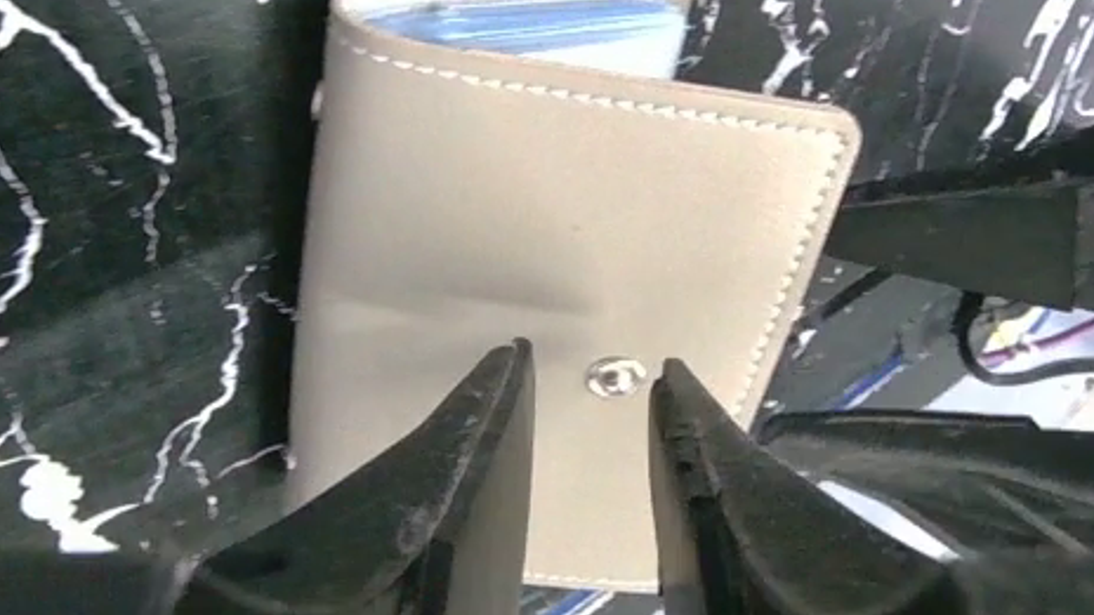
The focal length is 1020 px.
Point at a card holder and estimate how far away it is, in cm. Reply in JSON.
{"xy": [564, 206], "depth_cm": 14.9}
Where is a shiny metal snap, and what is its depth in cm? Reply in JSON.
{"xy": [614, 378], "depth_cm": 16.5}
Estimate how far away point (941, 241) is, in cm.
20.1
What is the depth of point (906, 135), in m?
0.31
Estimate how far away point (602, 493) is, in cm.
17.9
